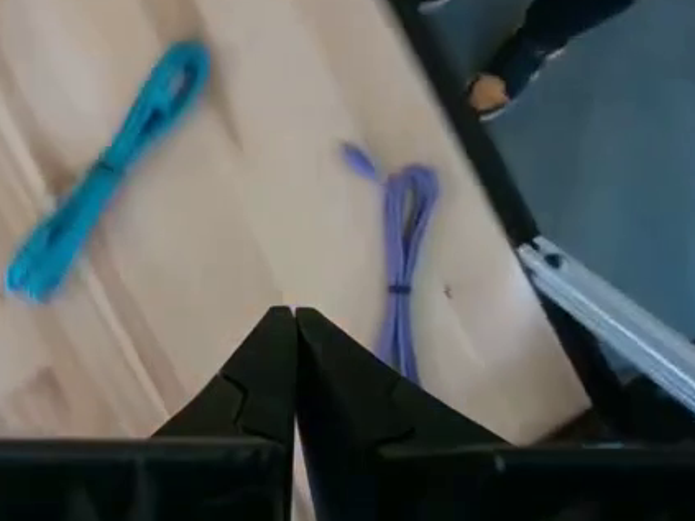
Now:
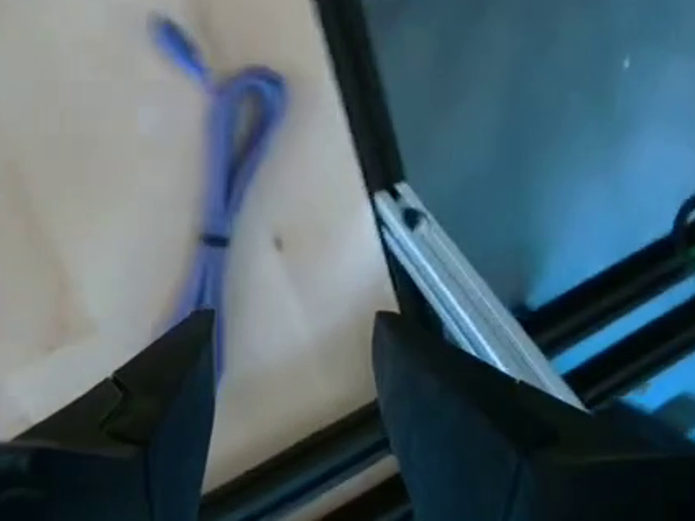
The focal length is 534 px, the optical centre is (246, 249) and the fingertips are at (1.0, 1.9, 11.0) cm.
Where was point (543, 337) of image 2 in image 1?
out of view
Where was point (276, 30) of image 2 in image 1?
[422, 139]
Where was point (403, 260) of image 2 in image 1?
[555, 297]
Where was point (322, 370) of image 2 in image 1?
[505, 396]
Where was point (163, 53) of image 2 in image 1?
[346, 166]
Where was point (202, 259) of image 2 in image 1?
[393, 304]
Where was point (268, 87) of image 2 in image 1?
[423, 176]
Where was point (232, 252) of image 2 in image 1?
[414, 299]
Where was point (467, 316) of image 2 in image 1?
[633, 335]
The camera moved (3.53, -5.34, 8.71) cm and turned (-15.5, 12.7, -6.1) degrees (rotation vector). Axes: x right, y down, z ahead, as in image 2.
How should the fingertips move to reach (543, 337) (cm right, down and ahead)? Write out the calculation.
Same point in image 1: out of view, so can't triangulate
Depth ≈ 31.1 cm
Right of the camera = (x − centre x) × depth / focal length = (543 − 246) × 31.1 / 534 = 17.3 cm
Down from the camera = (y − centre y) × depth / focal length = (337 − 249) × 31.1 / 534 = 5.1 cm
Offset = (right, down, depth) − fingertips = (17.3, 5.1, 31.1) − (1.0, 1.9, 11.0) = (16.3, 3.2, 20.1) cm
Between the fingers? no
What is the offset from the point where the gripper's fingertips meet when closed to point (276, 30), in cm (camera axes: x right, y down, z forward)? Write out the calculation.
Same point in image 1: (422, 139)
Lens distortion: small
With the camera's turn undone = (422, 139) rotated by (15.5, -12.7, 6.1) degrees = (326, 0)
Disparity in x = 326 − 276 = 50 px
Pixels from centre = 326 − 246 = 80 px
Depth = (focal length × move right − pixels from centre × move ahead) / disparity = (534 × 3.53 − 80 × 8.71) / 50 = (1885.02 − 696.8) / 50 = 1188.22 / 50 = 23.8 cm
Right of the camera = (x − centre x) × depth / focal length = (276 − 246) × 23.8 / 534 = 1.3 cm
Down from the camera = (y − centre y) × depth / focal length = (30 − 249) × 23.8 / 534 = -9.8 cm
Offset = (right, down, depth) − fingertips = (1.3, -9.8, 23.8) − (1.0, 1.9, 11.0) = (0.3, -11.7, 12.8) cm
Between the fingers? no
